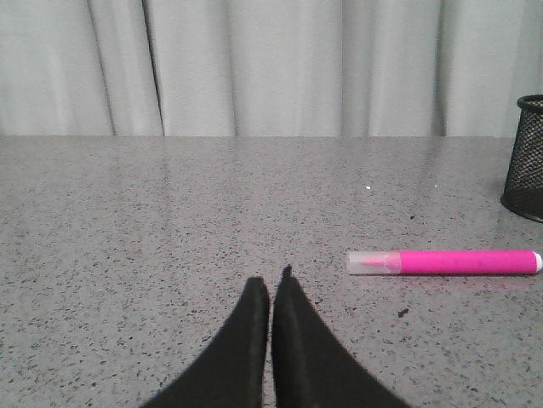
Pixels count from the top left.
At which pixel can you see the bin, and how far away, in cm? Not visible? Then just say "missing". (526, 158), 36.3 centimetres
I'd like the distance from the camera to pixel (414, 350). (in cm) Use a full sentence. In this image, the depth of pixel (414, 350) is roughly 22.7 centimetres.
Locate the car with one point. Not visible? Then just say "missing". missing
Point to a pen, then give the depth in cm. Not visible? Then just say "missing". (443, 263), 28.5 centimetres
